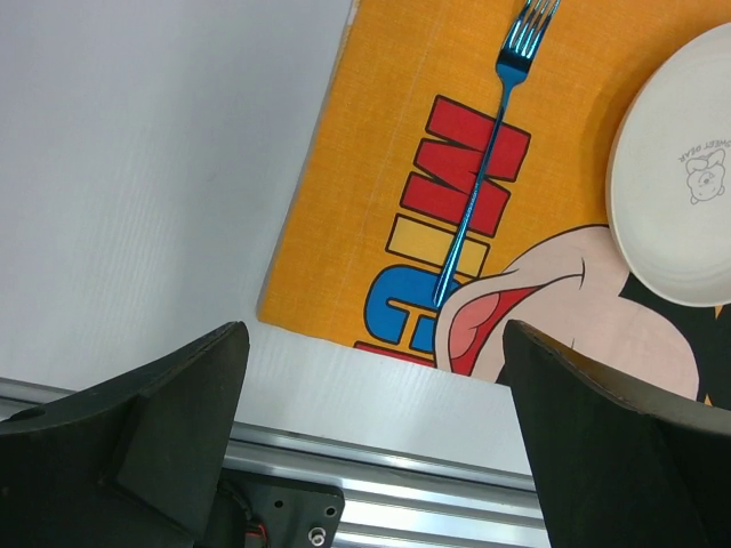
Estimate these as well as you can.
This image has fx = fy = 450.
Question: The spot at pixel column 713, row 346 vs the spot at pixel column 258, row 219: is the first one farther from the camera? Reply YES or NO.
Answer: YES

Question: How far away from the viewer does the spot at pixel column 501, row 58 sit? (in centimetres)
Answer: approx. 28.8cm

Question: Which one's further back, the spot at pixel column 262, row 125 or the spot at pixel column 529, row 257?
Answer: the spot at pixel column 529, row 257

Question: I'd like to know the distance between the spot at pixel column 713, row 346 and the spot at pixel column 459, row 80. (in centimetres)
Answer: approx. 31.5cm

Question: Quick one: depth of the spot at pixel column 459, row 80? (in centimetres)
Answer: approx. 28.7cm

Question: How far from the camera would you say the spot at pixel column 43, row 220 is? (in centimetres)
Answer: approx. 26.5cm

